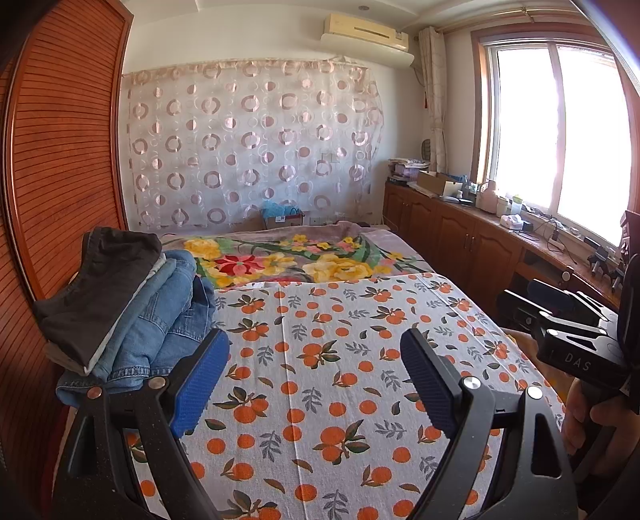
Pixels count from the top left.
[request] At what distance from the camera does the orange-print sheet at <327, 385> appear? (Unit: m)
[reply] It's about 0.288 m away.
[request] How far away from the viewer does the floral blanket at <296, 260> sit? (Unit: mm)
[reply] Depth: 1148 mm.
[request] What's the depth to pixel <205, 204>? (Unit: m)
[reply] 1.864 m.
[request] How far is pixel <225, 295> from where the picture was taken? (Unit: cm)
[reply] It's roughly 45.0 cm from the lens.
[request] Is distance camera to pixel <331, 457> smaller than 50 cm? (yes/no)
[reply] Yes.
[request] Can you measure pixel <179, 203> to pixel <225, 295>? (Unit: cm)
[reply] About 174.8 cm.
